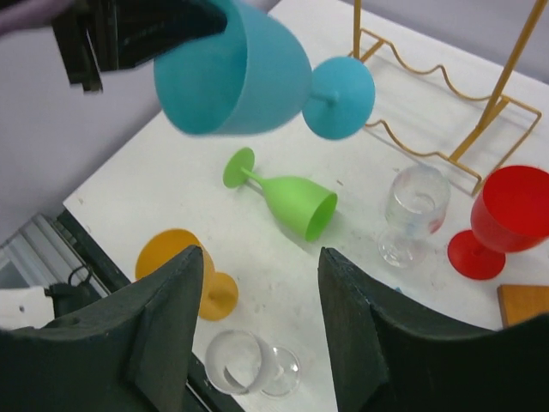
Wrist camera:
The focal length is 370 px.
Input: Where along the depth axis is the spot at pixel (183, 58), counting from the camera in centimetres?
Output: 23.7 cm
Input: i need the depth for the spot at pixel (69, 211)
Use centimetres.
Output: 70.1 cm
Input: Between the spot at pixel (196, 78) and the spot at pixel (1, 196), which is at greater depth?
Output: the spot at pixel (1, 196)
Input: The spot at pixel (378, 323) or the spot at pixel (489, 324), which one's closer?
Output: the spot at pixel (378, 323)
